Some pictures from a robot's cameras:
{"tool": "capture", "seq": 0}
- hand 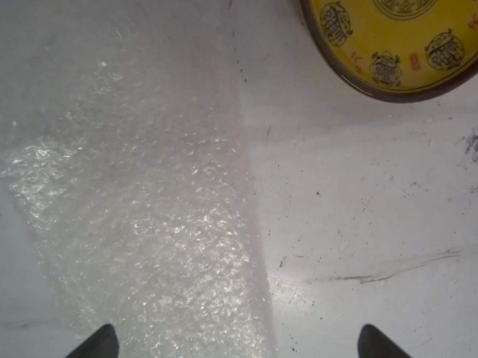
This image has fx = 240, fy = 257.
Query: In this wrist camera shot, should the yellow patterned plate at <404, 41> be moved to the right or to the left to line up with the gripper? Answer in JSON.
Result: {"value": "left"}
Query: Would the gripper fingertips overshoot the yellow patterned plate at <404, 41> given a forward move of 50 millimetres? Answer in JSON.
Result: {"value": false}
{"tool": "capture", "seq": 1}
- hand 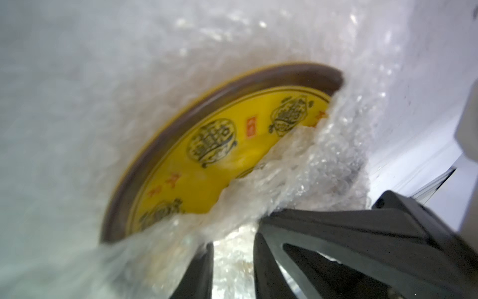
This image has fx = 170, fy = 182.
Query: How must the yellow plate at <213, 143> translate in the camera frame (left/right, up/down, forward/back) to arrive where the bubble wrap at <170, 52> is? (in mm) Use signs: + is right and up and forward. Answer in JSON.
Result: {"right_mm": -11, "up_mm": 26, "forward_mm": -18}
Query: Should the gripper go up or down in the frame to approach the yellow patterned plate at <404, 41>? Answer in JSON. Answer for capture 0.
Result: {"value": "up"}
